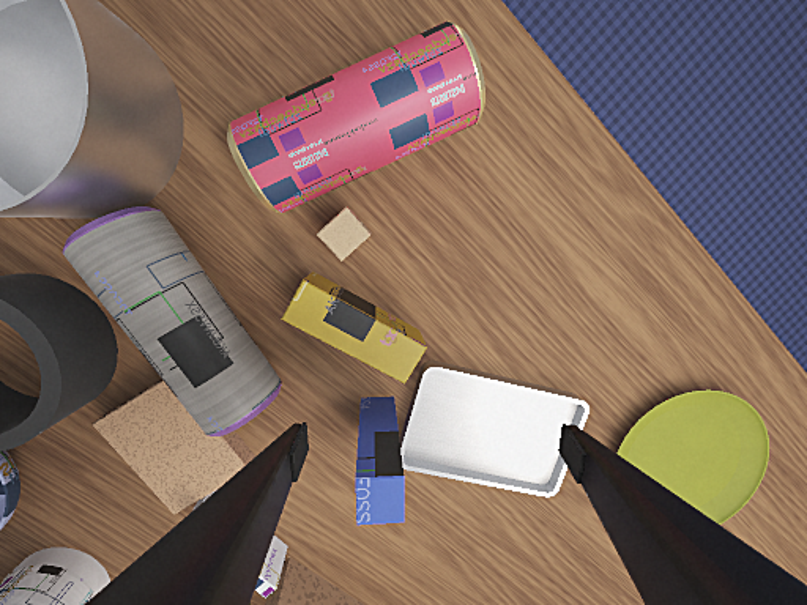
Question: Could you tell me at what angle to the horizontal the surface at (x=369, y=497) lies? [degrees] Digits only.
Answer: 0

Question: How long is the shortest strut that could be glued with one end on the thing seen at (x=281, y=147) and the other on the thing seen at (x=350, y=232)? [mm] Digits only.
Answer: 14

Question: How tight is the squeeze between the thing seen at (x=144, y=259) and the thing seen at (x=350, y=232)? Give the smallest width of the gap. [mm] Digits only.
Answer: 74

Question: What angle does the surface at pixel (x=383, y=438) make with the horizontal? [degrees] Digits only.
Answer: 90

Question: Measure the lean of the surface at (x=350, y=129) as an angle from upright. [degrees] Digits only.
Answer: 74

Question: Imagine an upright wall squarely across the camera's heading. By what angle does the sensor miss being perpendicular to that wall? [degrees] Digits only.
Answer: 13

